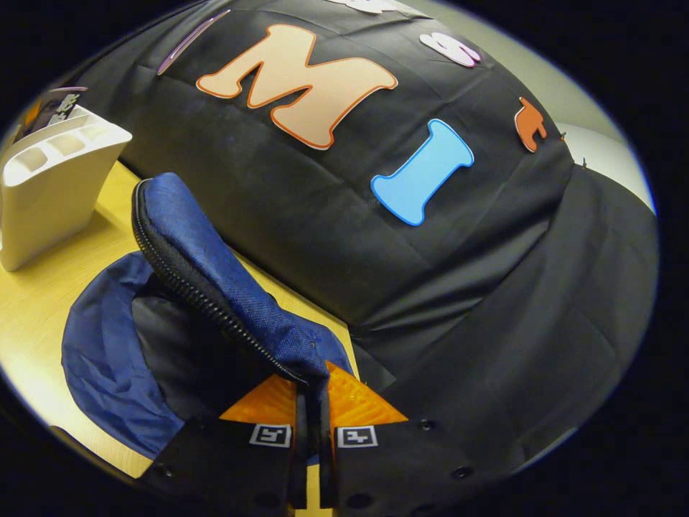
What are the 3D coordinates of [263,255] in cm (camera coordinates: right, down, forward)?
(-18.3, -0.7, 49.9)

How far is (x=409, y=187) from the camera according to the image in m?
0.47

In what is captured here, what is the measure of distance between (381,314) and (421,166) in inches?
17.45

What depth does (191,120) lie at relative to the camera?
32.4 cm

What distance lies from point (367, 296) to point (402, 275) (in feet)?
0.35

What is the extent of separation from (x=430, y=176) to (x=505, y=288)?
0.49 metres

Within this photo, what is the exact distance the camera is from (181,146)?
13.79 inches

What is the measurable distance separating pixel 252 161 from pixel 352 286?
0.40 meters

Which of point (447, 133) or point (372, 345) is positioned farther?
point (372, 345)

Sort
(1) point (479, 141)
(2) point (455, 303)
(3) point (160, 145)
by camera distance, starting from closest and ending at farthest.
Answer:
1. (3) point (160, 145)
2. (1) point (479, 141)
3. (2) point (455, 303)

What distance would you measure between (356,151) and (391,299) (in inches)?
16.48

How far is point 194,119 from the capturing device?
0.33m

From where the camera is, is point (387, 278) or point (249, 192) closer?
point (249, 192)

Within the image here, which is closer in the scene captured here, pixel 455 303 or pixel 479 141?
pixel 479 141

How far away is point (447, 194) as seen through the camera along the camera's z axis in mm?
488

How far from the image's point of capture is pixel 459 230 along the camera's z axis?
1.749 feet

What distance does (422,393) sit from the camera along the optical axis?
0.61 m

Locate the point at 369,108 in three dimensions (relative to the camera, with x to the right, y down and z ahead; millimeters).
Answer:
(65, -353, 376)

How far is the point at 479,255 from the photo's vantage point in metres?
0.58

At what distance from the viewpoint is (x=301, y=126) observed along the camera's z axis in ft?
1.24

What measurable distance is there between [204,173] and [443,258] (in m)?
0.61

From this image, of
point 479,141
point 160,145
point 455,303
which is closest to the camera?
point 160,145

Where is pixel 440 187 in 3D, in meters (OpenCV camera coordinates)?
(0.227, -0.188, 0.478)
